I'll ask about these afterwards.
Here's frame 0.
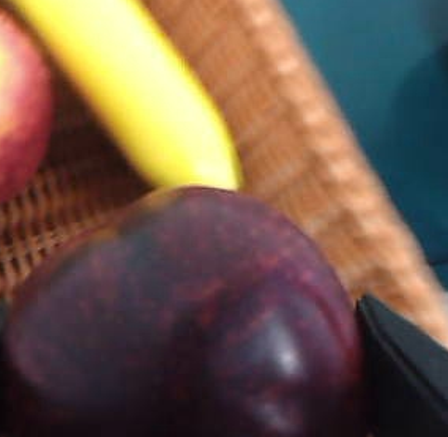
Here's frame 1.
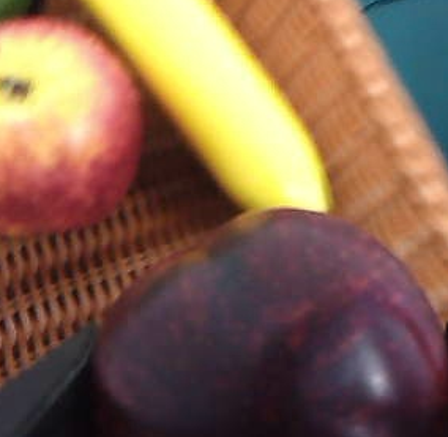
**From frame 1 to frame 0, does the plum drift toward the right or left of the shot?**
left

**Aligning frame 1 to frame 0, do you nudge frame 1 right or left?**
left

